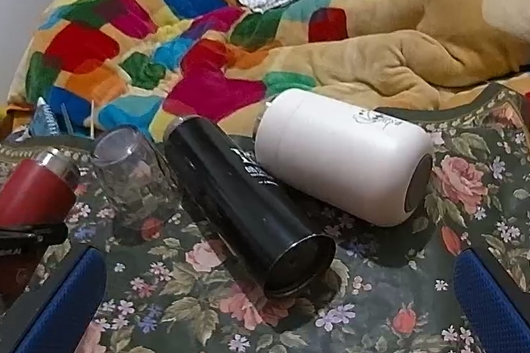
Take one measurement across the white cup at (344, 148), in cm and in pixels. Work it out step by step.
Physical size ≈ 7.9 cm
Opposite edges: (325, 202), (359, 107)
Size in pixels = √((359 - 325)² + (202 - 107)²) = 101 px
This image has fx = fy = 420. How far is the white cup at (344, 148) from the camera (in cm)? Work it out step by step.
Distance from the camera = focal length · physical size / size in pixels = 420 · 7.9 / 101 = 32.9 cm
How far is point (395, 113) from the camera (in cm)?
55.9
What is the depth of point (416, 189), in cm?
30.2
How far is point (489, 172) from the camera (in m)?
0.390
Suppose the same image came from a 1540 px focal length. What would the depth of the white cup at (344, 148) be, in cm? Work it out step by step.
Distance from the camera = focal length · physical size / size in pixels = 1540 · 7.9 / 101 = 120.5 cm
